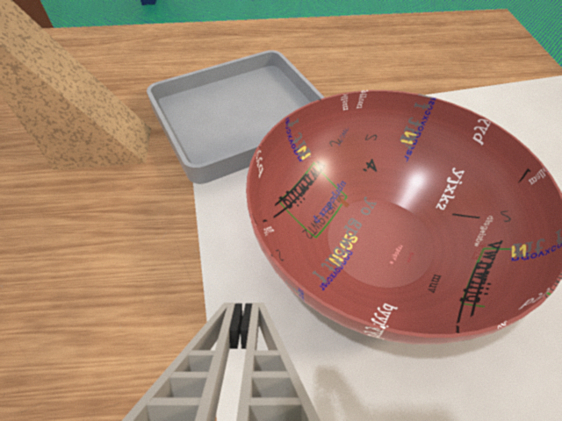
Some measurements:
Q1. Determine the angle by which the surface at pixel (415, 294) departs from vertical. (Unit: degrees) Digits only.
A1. 62

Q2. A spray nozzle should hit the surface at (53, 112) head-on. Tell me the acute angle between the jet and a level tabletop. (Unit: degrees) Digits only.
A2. 0

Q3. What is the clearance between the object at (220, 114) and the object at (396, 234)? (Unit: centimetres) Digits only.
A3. 4.0

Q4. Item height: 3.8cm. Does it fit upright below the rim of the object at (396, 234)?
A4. yes

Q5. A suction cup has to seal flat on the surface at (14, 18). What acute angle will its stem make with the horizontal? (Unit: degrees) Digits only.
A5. 27

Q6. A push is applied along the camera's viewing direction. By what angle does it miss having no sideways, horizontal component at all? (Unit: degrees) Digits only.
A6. 37

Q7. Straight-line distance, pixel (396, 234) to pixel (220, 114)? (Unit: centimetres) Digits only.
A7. 24.4

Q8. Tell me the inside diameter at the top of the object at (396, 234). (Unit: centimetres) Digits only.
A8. 22.5

